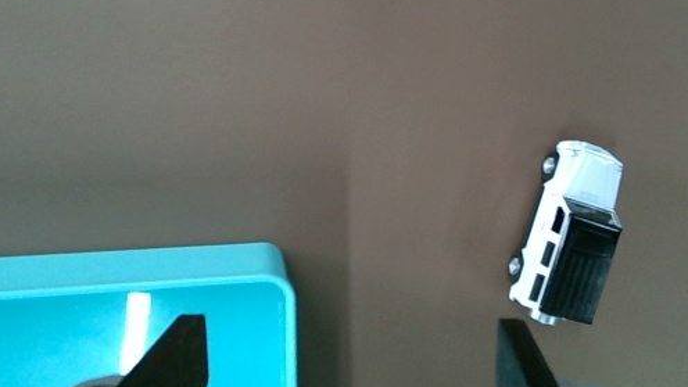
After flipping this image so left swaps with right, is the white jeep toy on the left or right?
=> left
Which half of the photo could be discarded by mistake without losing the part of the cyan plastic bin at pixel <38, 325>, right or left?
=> right
